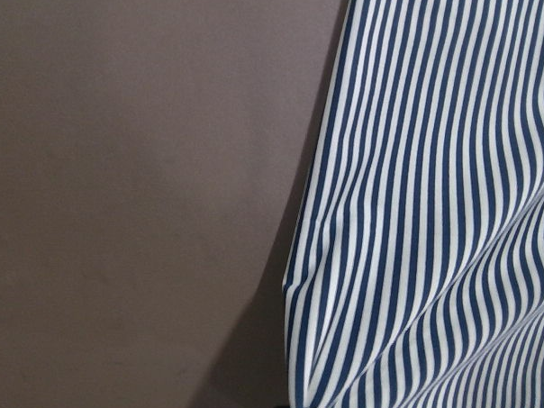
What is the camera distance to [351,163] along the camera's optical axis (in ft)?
0.65

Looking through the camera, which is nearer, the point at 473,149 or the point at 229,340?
the point at 229,340

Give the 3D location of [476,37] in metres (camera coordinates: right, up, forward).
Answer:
(0.105, 0.085, 0.216)

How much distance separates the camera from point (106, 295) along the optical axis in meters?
0.18

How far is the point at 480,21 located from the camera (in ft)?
0.71

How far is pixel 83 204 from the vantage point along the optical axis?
0.17 meters

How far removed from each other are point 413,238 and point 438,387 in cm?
7.3

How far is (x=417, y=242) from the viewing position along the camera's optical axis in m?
0.20

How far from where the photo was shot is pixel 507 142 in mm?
216

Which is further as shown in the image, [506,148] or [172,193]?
[506,148]

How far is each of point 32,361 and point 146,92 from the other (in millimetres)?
121

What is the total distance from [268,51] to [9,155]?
117 millimetres

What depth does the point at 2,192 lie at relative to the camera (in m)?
0.17

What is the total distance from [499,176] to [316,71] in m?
0.11

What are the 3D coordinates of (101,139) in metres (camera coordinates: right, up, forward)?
(-0.071, 0.027, 0.174)

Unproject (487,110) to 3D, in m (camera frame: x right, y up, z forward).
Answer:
(0.111, 0.048, 0.218)

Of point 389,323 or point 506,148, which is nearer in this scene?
point 389,323

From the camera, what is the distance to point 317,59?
0.19 meters

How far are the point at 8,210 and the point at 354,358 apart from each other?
0.16 m

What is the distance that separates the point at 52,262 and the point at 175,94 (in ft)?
0.28

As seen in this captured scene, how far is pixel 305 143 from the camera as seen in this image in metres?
0.19
